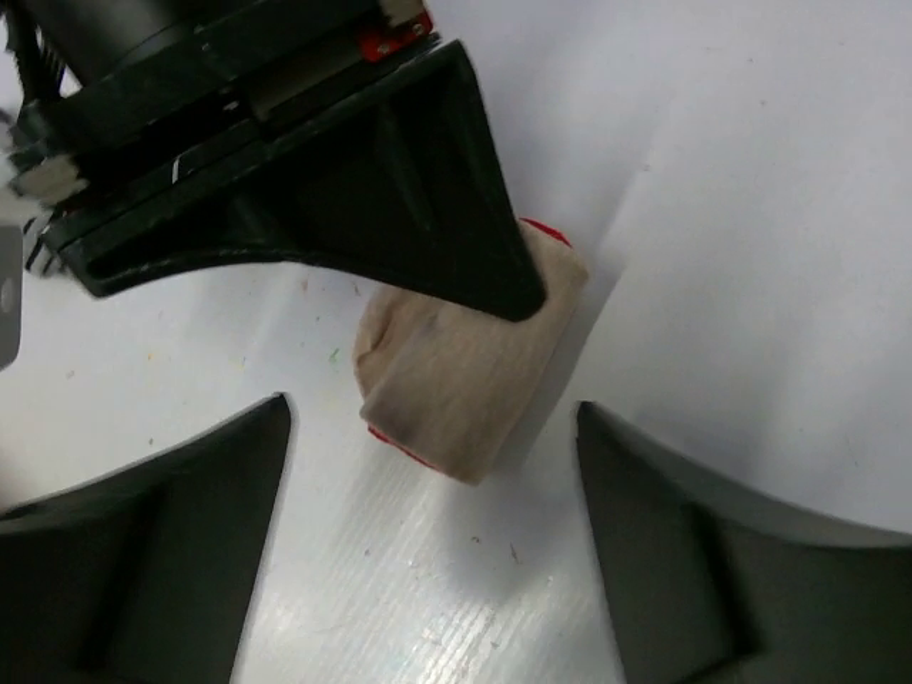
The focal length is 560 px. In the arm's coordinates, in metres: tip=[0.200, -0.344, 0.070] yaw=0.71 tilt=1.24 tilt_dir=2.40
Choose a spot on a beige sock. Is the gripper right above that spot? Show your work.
Beige sock: at (448, 374)
Spot straight below the gripper: (461, 427)
Gap right in the image ≈ -0.003 m
Gap up in the image ≈ 0.017 m
Image right, in the arm's axes = (cos(yaw), sin(yaw)) = (cos(0.71), sin(0.71)) = (0.758, 0.652)
Image up, in the arm's axes = (-sin(yaw), cos(yaw)) = (-0.652, 0.758)
Move = gap right · image right + gap up · image up = -0.003 · (0.758, 0.652) + 0.017 · (-0.652, 0.758) = (-0.013, 0.011) m
Goal = tip + move = (0.200, -0.344) + (-0.013, 0.011) = (0.187, -0.333) m
Distance to move = √((-0.013)² + 0.011²) = 0.017 m
Lined up (within 0.02 m)? 0.017 < 0.02, so yes
